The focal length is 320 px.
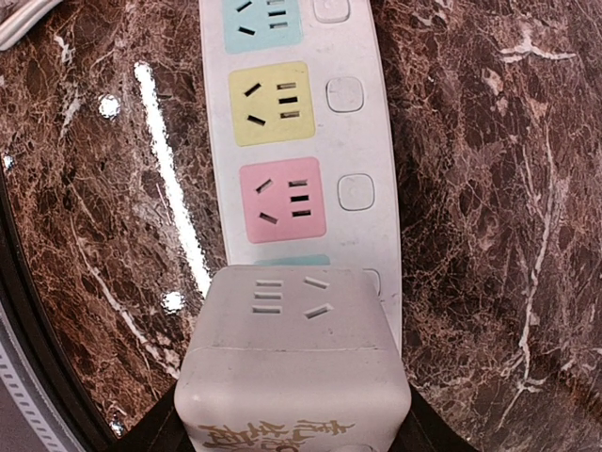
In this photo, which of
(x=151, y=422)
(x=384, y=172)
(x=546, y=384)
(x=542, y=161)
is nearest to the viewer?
(x=151, y=422)

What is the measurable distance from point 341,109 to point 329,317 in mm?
85

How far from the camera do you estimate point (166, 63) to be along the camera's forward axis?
154 mm

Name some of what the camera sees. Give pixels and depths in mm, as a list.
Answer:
- plug [293,348]: 74 mm
- tabletop [489,188]: 158 mm
- power strip [298,122]: 128 mm

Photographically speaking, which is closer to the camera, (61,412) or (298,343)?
(298,343)

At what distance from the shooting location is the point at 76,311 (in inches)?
7.30

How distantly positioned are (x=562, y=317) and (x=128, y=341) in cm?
30.4

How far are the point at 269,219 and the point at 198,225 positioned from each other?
0.175 ft

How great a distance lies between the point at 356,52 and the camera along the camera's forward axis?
0.121 meters

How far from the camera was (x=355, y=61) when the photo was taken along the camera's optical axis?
12.2cm

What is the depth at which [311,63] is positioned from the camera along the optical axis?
0.123 m

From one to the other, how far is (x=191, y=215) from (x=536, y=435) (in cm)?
34.0

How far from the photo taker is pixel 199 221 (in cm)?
16.9

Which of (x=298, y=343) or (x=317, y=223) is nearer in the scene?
(x=298, y=343)

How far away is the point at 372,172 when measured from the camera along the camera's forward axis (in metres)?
0.131

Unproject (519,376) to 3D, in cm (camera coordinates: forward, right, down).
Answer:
(17.9, 16.8, 11.0)

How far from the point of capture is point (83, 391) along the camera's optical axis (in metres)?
0.200

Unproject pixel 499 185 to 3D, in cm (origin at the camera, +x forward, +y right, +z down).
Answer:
(15.7, 11.8, -2.3)
